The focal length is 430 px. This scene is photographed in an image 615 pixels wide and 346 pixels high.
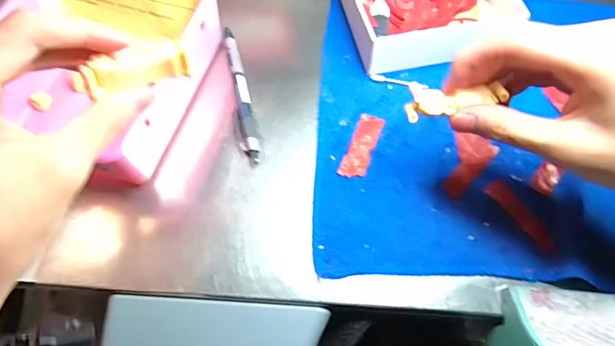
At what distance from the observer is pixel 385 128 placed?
0.35m

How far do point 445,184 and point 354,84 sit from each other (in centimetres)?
11.3

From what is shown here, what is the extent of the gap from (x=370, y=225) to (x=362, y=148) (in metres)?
0.06

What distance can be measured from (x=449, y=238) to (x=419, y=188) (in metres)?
0.04

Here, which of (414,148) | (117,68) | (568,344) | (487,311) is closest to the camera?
(117,68)

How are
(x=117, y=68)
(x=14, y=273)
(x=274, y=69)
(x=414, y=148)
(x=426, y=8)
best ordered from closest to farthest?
(x=14, y=273), (x=117, y=68), (x=414, y=148), (x=426, y=8), (x=274, y=69)

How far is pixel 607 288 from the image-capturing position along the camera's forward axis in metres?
0.29

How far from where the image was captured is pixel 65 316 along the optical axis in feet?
1.38

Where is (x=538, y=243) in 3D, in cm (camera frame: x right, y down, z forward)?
(16.6, 5.0, 30.6)

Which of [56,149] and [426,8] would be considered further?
[426,8]

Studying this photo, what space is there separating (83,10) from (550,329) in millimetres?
426

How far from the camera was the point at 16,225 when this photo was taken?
18.3 cm

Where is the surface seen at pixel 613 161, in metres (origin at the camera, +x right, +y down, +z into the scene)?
(0.152, -0.006, 0.212)

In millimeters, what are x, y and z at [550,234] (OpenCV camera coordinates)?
(177, 45, 311)

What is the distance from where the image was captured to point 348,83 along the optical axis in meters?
0.36

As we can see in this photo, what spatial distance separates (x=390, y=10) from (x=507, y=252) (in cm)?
23.1

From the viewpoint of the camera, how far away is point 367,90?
0.36 meters

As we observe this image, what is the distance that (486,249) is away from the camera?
0.31m

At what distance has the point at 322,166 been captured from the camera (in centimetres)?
33.4

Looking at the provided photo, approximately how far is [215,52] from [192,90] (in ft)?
0.14

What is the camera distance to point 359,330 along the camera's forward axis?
0.30 meters

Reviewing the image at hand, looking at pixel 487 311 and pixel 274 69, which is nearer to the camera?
pixel 487 311

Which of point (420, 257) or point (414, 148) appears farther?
point (414, 148)
